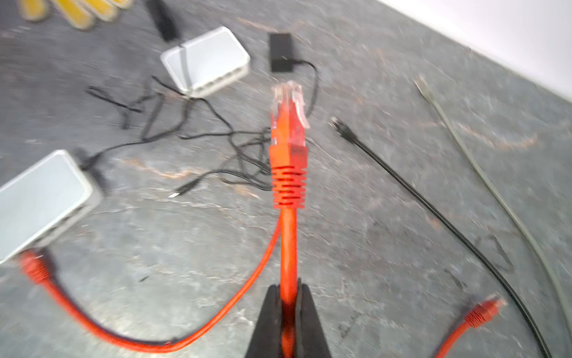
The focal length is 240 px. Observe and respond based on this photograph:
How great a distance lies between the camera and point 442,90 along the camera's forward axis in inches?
14.34

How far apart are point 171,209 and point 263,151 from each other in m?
0.127

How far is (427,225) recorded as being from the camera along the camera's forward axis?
0.975ft

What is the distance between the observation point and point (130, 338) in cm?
24.1

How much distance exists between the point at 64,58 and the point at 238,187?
0.314 m

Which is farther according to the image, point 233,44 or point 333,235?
point 233,44

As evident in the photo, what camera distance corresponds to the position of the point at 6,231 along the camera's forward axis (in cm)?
24.5

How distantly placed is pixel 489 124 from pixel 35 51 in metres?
0.672

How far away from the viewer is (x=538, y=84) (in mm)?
385

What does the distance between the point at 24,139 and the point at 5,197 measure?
0.263 feet

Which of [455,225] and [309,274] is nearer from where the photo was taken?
[309,274]

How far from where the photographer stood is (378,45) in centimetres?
38.4

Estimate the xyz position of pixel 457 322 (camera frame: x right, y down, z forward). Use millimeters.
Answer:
(185, 144, 267)

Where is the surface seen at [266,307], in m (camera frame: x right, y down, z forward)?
(-0.006, 0.040, 0.082)

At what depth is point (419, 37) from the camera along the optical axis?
0.396 m

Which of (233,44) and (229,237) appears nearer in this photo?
(229,237)

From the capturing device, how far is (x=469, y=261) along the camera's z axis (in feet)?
0.945
